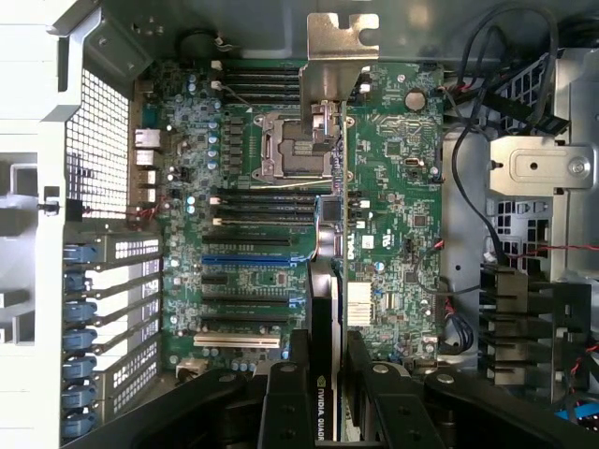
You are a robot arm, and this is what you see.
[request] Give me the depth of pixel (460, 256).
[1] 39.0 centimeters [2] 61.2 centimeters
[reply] [1]
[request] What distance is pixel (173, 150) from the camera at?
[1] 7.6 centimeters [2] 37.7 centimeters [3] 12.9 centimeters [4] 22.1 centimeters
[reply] [2]
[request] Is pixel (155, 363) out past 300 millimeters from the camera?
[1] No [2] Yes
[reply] [2]
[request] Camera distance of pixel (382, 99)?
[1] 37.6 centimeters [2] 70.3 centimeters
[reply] [1]
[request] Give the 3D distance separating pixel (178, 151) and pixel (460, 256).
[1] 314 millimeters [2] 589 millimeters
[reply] [1]
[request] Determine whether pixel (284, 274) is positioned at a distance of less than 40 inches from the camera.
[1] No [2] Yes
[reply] [2]
